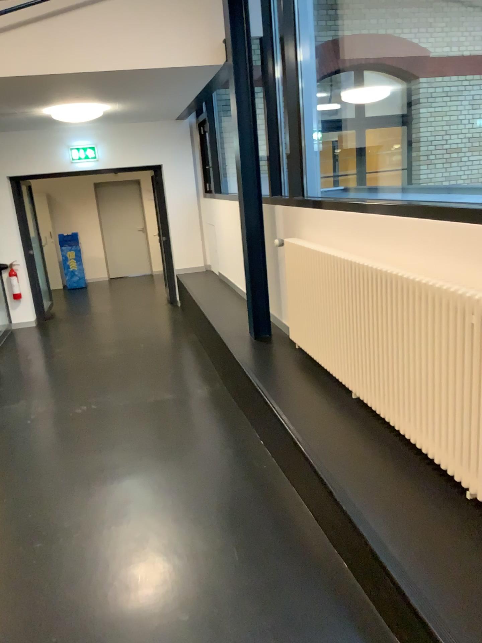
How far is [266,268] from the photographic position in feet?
14.3

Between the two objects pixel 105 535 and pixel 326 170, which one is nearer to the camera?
pixel 105 535

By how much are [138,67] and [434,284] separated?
2994 mm

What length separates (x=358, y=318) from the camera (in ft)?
8.89

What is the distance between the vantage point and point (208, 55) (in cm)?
407

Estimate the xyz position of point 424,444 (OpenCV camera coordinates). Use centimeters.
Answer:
(76, 54, 221)

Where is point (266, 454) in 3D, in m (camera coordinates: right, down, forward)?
(0.16, 0.85, 3.23)

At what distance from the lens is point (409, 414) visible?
2.33 m

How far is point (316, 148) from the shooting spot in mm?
3973

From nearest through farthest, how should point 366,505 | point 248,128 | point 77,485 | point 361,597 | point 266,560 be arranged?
point 361,597 < point 366,505 < point 266,560 < point 77,485 < point 248,128

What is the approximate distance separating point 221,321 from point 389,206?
2.55 m

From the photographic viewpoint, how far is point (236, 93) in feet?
13.5

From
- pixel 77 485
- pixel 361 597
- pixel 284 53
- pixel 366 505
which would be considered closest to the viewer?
pixel 361 597

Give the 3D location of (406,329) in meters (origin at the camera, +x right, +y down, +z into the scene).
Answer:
(0.70, 0.06, 2.24)

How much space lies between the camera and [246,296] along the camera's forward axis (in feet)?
14.6

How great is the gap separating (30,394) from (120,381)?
0.81 meters

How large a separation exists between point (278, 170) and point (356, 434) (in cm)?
216

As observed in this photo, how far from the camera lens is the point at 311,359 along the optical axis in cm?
365

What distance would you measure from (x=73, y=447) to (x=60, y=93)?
2.91 meters

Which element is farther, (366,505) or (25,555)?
(25,555)

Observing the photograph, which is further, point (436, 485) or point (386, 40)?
point (386, 40)

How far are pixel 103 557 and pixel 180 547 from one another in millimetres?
350

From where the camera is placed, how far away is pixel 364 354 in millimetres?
2701
